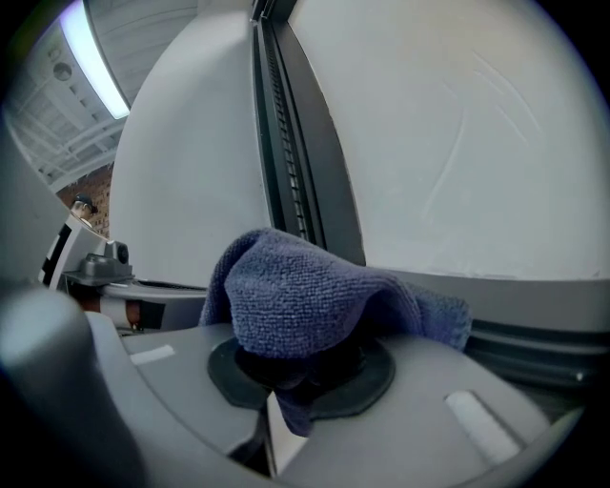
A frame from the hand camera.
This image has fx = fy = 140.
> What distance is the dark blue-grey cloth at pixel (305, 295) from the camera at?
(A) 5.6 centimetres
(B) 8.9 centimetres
(A) 5.6 centimetres
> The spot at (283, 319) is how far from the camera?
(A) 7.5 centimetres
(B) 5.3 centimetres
(B) 5.3 centimetres
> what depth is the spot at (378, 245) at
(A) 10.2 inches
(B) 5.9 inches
(B) 5.9 inches
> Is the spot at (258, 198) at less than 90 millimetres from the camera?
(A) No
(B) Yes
(A) No
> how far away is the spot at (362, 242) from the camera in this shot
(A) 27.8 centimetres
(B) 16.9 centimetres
(B) 16.9 centimetres
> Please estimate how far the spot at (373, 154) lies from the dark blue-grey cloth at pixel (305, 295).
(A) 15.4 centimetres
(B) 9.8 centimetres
(A) 15.4 centimetres
